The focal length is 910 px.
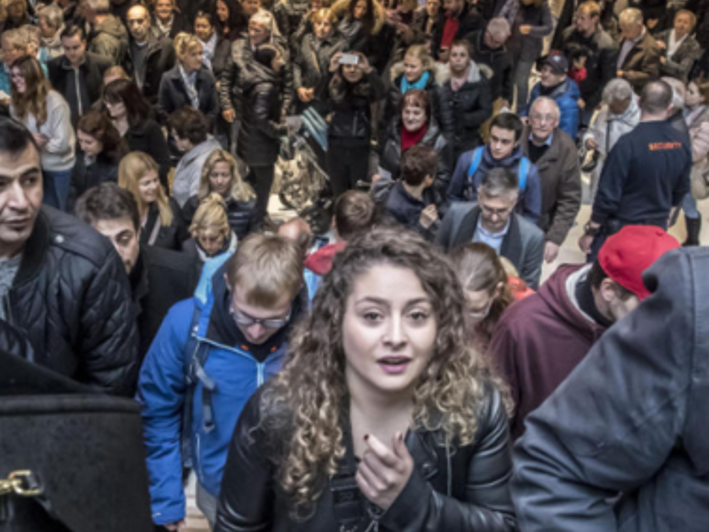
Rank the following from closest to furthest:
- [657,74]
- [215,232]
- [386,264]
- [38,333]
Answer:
1. [386,264]
2. [38,333]
3. [215,232]
4. [657,74]

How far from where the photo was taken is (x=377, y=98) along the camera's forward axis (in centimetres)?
794

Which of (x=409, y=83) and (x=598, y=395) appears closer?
(x=598, y=395)

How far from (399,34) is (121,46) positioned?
112 inches

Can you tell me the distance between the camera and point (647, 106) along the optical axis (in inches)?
250

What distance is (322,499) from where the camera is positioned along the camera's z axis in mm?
2153

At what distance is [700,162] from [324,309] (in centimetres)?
591

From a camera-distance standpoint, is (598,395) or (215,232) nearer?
(598,395)

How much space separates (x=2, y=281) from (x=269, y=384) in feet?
4.63

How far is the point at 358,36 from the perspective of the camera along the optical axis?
9.08 m

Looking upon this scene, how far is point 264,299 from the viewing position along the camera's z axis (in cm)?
304

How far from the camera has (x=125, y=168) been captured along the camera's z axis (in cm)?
520

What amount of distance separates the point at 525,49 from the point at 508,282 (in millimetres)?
7249

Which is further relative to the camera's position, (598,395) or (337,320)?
(337,320)

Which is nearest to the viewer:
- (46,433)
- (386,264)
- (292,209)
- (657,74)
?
(46,433)

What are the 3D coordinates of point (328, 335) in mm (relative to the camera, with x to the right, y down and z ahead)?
(-67, 177, 2329)

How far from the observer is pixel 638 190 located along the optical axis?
6.43 meters

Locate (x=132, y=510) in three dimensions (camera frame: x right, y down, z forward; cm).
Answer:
(-36, 40, 148)

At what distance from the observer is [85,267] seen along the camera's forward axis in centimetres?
318

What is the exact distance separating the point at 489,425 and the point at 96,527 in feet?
3.76

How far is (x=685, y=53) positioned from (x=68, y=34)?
6404 millimetres

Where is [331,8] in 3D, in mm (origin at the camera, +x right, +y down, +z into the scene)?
(-233, -2652, 9369)

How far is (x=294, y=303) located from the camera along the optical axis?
325 cm
